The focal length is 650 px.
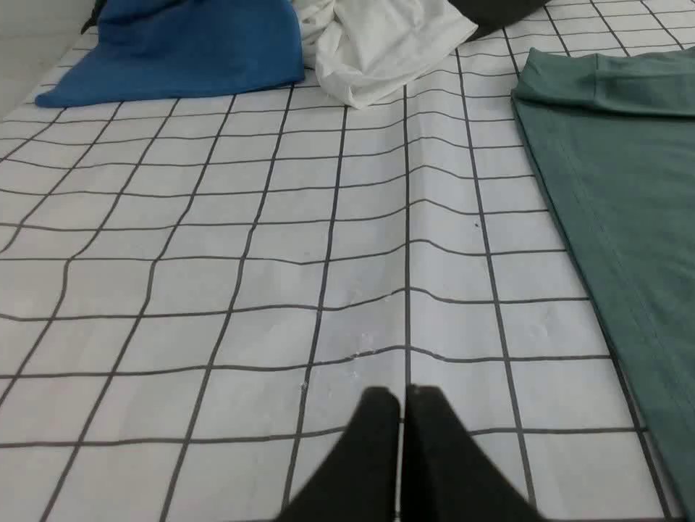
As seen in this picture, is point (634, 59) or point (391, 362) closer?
point (391, 362)

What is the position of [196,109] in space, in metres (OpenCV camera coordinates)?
(-0.121, -0.122, 0.538)

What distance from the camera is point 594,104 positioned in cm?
45.8

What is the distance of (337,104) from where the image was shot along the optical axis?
522 mm

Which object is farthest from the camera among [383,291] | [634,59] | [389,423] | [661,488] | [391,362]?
[634,59]

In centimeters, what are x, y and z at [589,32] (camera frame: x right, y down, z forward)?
(22.0, -20.7, 58.7)

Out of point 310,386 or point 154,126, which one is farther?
point 154,126

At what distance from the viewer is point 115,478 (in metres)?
0.27

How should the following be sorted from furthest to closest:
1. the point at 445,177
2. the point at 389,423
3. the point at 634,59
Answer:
1. the point at 634,59
2. the point at 445,177
3. the point at 389,423

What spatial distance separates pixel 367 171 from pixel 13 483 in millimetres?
266

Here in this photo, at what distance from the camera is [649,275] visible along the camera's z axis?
0.32 meters

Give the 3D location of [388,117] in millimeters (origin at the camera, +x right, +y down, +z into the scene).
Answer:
(31, -108, 494)

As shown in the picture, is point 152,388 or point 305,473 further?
point 152,388

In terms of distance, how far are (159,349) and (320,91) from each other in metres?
0.29

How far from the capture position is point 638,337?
0.956 feet

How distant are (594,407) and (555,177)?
0.18m

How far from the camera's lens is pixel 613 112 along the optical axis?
45.6 centimetres

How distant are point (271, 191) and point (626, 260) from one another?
0.723 feet

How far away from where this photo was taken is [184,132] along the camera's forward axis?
0.51 metres

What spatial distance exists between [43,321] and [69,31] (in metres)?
0.53

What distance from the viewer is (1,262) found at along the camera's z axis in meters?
0.38

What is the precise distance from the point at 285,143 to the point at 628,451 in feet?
1.04

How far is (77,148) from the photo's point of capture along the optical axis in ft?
1.62
